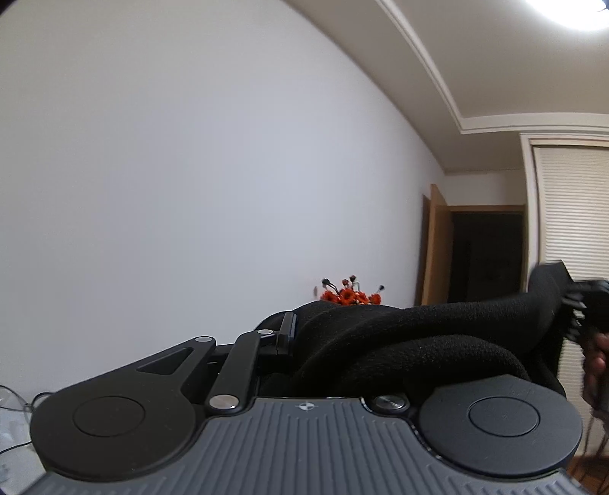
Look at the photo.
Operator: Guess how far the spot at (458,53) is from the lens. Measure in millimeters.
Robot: 1184mm
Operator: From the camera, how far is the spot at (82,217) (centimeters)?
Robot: 50.2cm
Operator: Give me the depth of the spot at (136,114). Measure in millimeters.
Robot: 599mm
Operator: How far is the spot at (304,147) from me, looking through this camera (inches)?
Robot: 42.5in
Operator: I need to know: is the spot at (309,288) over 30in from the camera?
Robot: yes
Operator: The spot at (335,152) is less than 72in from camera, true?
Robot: yes
